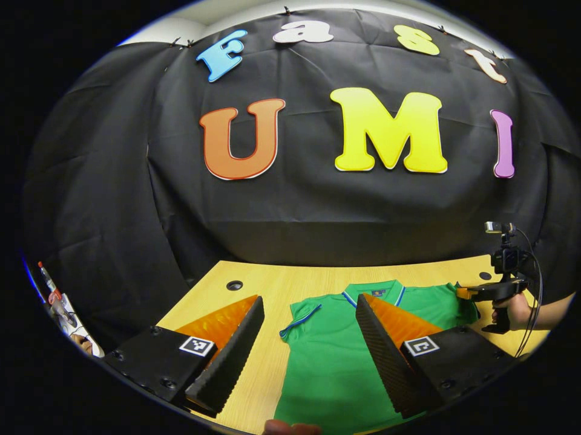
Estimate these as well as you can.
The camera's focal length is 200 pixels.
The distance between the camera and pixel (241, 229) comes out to 64.9 centimetres.
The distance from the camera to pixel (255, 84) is 49.2 centimetres.
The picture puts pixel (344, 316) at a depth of 39.8 centimetres.
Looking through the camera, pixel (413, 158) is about 44.6 centimetres away.
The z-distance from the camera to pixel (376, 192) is 50.4 centimetres.
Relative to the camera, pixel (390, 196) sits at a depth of 49.5 centimetres.
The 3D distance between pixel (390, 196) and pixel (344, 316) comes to 38.9 centimetres.
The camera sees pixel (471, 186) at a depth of 39.9 centimetres.
